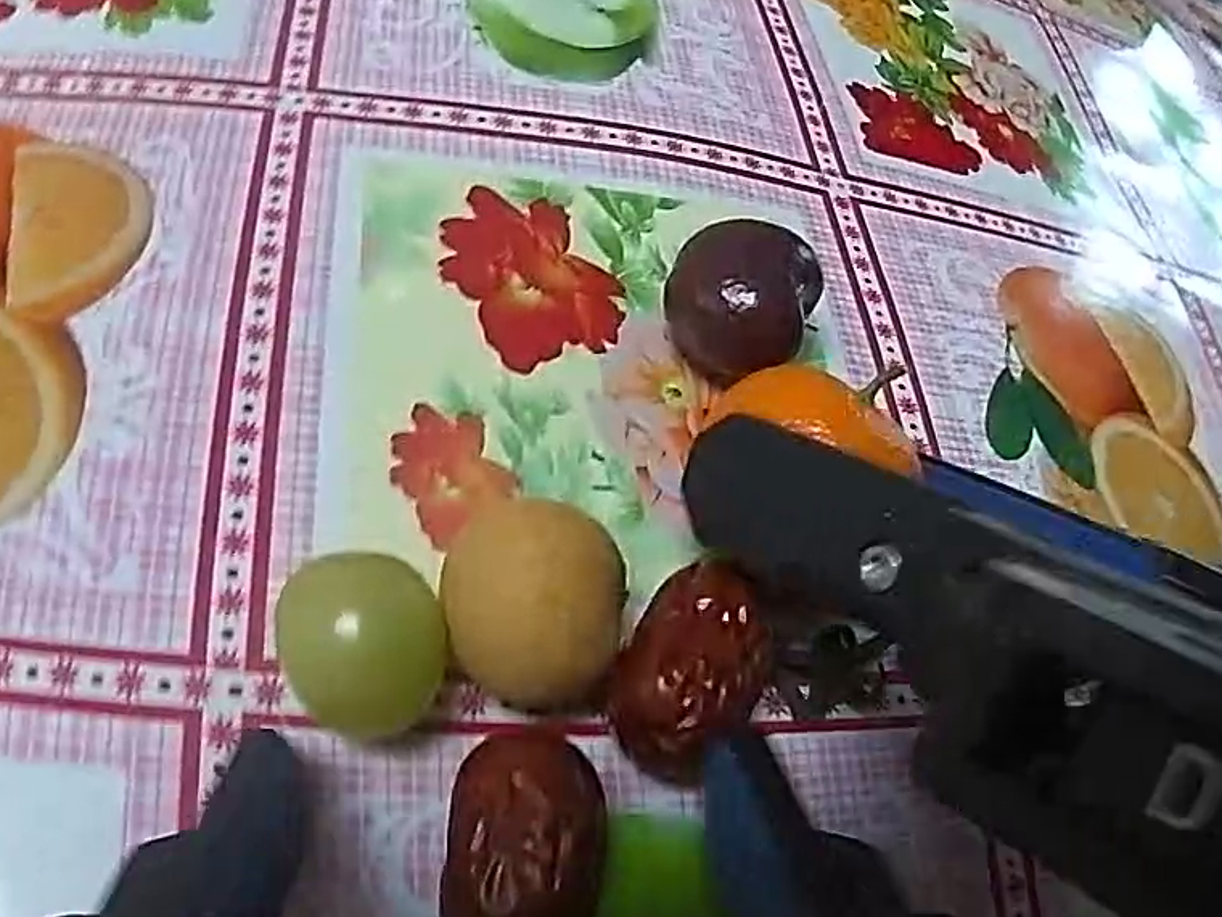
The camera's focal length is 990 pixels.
Is the tan round fruit at [536, 576] narrow enough to fit between gripper fingers opened all the way to 5.2 cm?
=> Yes.
With respect to the picture, does the tan round fruit at [536, 576] head down or up to reach the wrinkled red date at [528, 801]?
=> Down.
